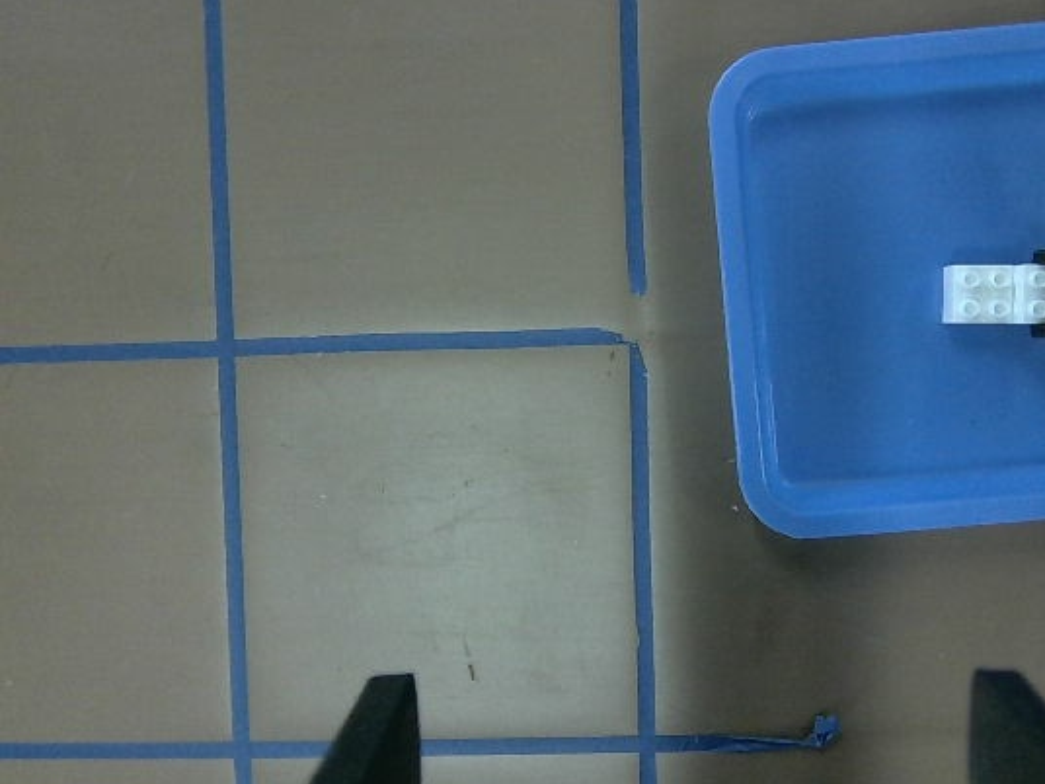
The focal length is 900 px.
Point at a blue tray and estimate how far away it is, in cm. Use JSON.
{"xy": [882, 162], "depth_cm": 51.3}
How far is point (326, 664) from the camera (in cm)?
53.4
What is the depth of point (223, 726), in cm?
53.7
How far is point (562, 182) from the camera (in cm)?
52.0
